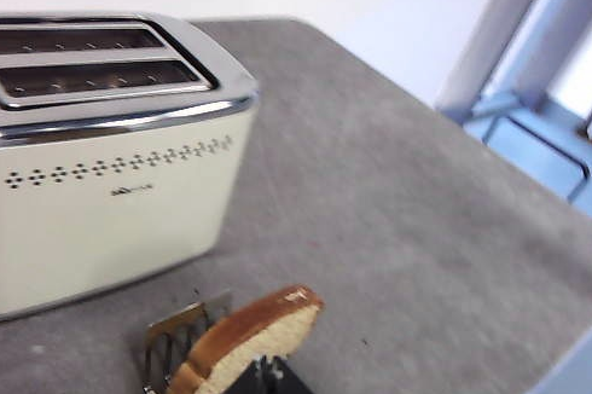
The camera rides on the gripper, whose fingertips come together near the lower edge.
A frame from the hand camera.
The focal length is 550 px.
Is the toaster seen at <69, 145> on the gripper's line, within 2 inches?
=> No.
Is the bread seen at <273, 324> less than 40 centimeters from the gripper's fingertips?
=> Yes.
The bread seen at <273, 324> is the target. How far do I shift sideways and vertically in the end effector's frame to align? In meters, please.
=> 0.004 meters right; 0.074 meters down.
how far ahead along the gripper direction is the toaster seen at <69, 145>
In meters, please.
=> 0.224 meters.
